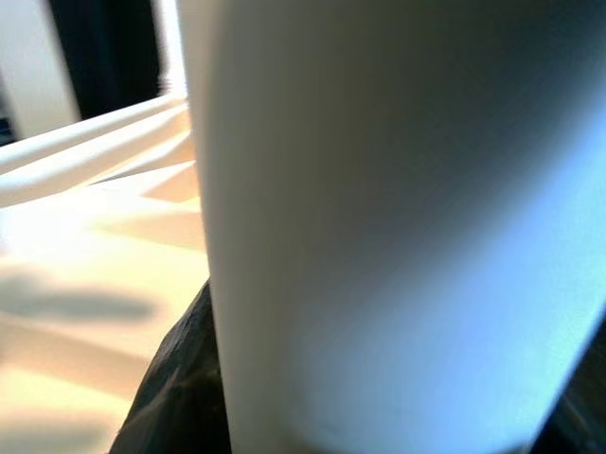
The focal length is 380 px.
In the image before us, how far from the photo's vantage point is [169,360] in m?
0.065

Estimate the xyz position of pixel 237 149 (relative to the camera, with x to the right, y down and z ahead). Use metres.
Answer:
(-0.011, -0.012, 0.066)

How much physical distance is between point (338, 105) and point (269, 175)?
0.014m

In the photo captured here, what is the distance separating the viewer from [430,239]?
0.052m

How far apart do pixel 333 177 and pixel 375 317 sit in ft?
0.072

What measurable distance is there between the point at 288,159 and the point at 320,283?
20 millimetres

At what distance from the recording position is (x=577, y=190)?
5.1cm

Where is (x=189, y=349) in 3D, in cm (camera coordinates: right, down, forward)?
(-1.9, 2.2, 6.5)

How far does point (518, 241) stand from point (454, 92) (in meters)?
0.022

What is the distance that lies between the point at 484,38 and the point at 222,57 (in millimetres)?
37

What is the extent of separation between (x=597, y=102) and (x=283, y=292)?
50 millimetres

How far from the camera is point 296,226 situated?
59 mm

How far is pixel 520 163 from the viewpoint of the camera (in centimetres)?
4.9

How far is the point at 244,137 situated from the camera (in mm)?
61

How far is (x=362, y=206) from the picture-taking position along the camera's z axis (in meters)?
0.054

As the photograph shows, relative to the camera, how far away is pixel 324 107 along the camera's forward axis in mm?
53

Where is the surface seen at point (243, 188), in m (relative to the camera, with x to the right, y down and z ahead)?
(-0.010, -0.005, 0.063)

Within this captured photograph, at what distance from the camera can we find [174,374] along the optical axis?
0.205 feet
